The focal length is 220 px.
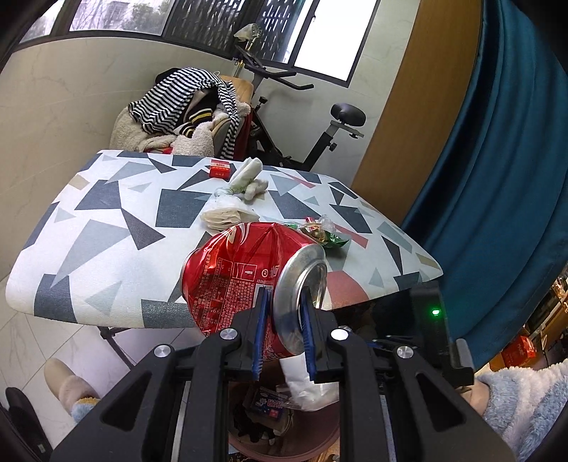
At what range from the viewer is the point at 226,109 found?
2.641ft

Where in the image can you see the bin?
(280,444)

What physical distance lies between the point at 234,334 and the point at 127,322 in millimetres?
215

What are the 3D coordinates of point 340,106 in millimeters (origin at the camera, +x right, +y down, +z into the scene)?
(325, -726, 1035)

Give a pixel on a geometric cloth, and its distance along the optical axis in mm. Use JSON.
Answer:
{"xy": [107, 227], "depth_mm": 284}

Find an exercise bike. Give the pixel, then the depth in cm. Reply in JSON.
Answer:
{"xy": [322, 140], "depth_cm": 114.6}

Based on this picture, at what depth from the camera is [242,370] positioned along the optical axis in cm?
6.2

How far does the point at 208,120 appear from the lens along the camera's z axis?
0.785 m

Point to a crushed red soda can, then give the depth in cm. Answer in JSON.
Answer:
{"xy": [234, 281], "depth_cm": 13.2}

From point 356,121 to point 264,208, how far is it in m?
0.898

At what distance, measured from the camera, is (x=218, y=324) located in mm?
131

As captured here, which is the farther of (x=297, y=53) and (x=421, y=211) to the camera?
(x=297, y=53)

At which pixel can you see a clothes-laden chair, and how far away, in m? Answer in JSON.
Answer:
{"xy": [185, 110], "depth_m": 0.777}

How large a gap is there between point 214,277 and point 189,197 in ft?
1.196

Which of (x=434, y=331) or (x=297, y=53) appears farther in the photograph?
(x=297, y=53)

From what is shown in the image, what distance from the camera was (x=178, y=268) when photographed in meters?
0.281

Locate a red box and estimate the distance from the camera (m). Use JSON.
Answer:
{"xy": [219, 169], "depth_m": 0.554}

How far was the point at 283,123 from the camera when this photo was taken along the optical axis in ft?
4.699

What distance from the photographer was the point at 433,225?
72.9 centimetres

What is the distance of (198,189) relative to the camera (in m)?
0.479

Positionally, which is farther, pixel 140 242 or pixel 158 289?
pixel 140 242

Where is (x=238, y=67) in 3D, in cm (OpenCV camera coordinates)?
(-34.3, -132.0, 131.5)

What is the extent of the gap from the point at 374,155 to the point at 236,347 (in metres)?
0.920
